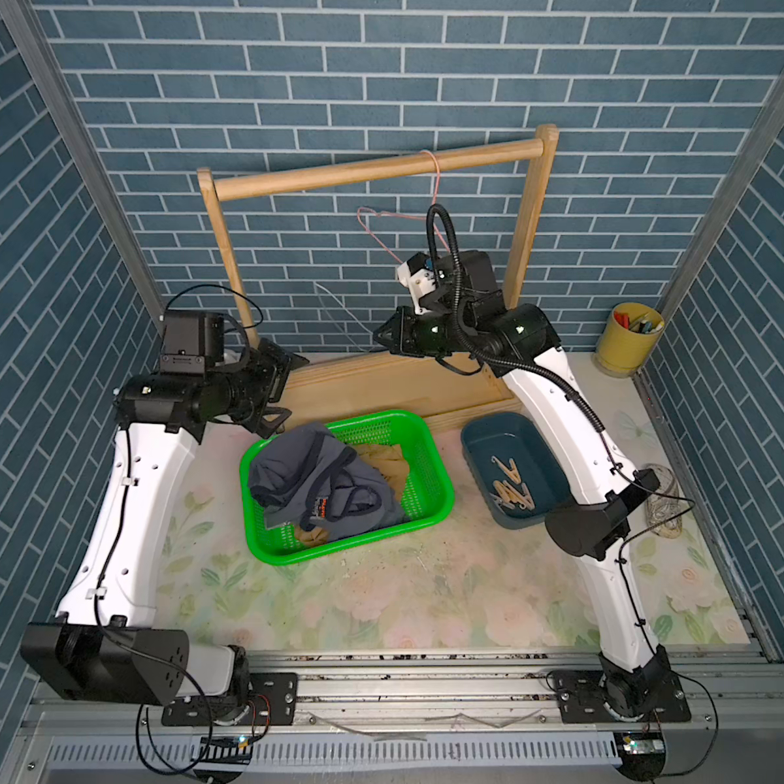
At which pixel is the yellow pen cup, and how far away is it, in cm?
(630, 333), 111.3 cm
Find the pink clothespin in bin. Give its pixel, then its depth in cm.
(528, 501), 95.8 cm
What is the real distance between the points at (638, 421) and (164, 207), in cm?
112.3
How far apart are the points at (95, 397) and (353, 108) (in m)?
0.71
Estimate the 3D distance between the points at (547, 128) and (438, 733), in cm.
93.9
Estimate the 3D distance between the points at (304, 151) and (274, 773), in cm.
100.7
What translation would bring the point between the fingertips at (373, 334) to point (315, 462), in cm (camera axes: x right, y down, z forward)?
-10.7, 21.5, 10.7
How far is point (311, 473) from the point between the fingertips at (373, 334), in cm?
27.0
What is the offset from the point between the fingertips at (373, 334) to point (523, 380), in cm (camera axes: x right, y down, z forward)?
17.8, 8.1, -21.5
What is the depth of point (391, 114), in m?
0.83
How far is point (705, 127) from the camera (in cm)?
84.8
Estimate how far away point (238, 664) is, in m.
0.67
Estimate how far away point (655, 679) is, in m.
0.66
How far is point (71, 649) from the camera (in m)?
0.41
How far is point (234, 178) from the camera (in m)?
0.68
